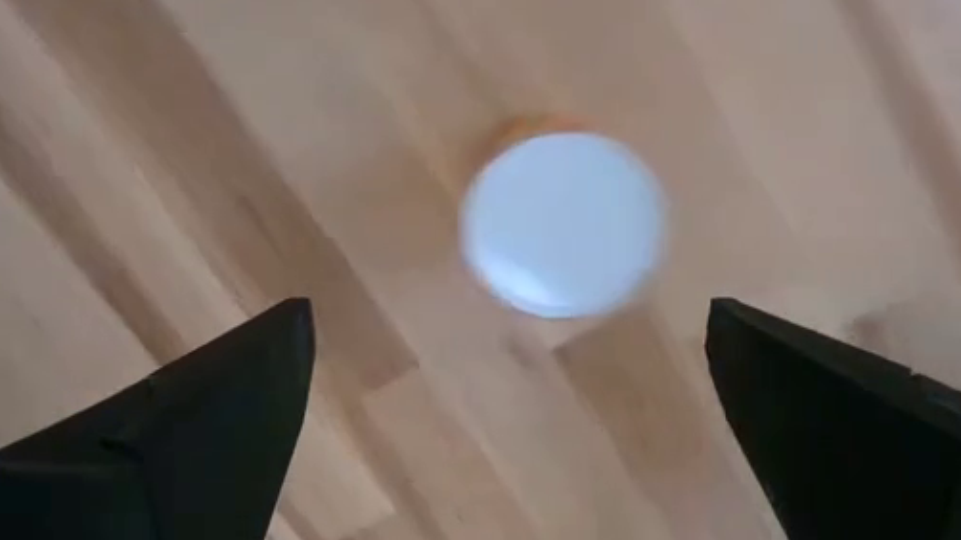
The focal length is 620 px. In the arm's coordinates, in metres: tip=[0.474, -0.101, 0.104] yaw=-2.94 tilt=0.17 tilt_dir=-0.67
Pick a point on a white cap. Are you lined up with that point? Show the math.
White cap: at (561, 205)
Spot straight below the gripper: (522, 255)
Error right in the picture ≈ 0.009 m
Error up in the picture ≈ 0.013 m
Picture right, in the arm's axes = (cos(yaw), sin(yaw)) = (cos(-2.94), sin(-2.94)) = (-0.980, -0.200)
Picture up, in the arm's axes = (-sin(yaw), cos(yaw)) = (0.200, -0.980)
Move = error right × picture right + error up × picture up = 0.009 × (-0.980, -0.200) + 0.013 × (0.200, -0.980) = (-0.006, -0.015) m
Target = tip + move = (0.474, -0.101) + (-0.006, -0.015) = (0.468, -0.116) m
Distance to move = √((-0.006)² + (-0.015)²) = 0.016 m
Lined up (within 0.02 m)? 0.016 < 0.02, so yes
